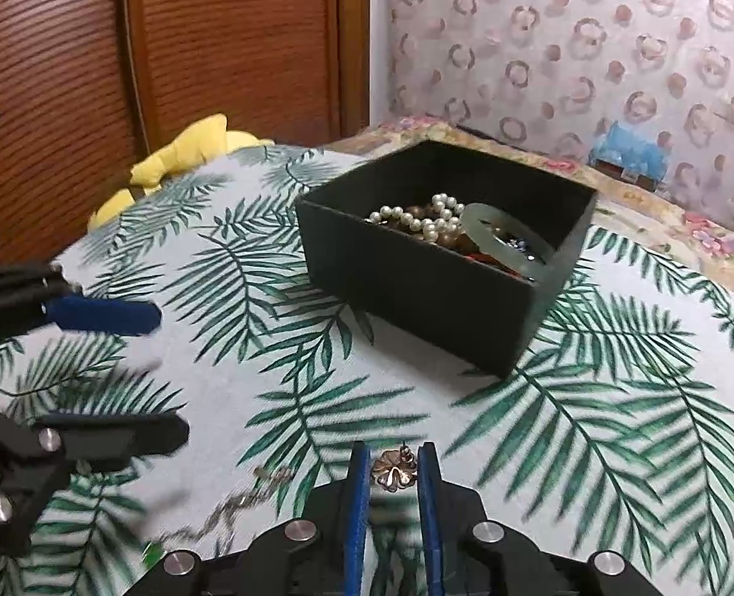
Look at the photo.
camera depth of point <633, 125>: 146.4 cm
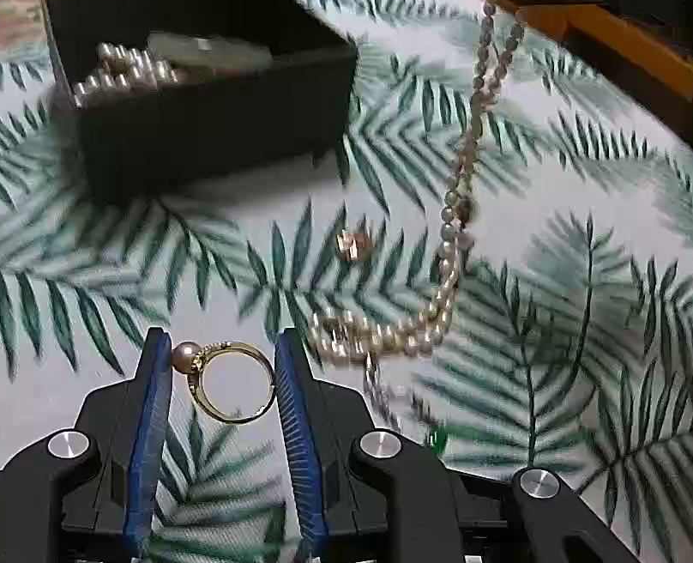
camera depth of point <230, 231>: 21.6 cm
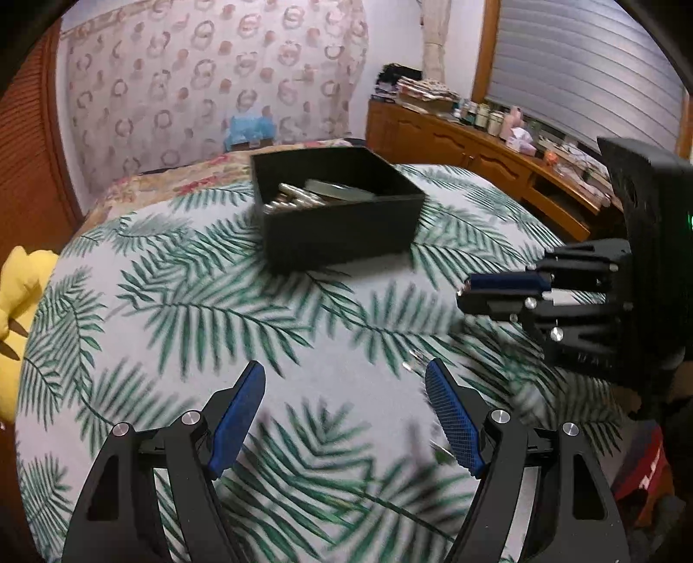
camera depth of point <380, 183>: 25.3 cm
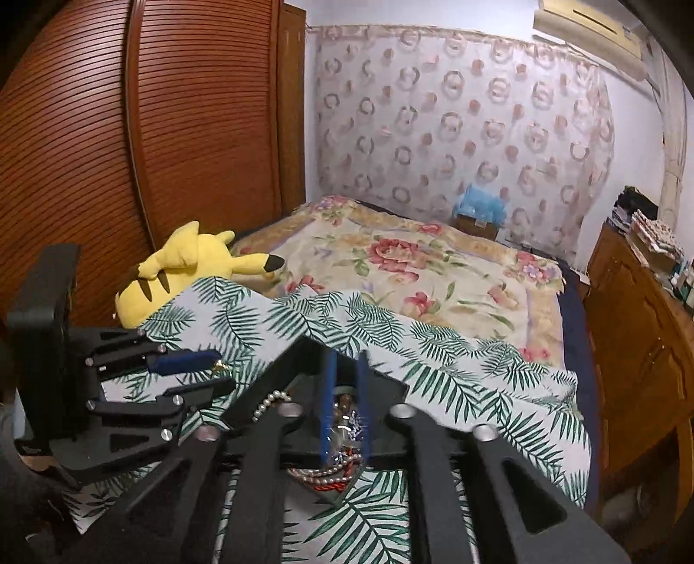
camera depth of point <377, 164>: 191.1 cm
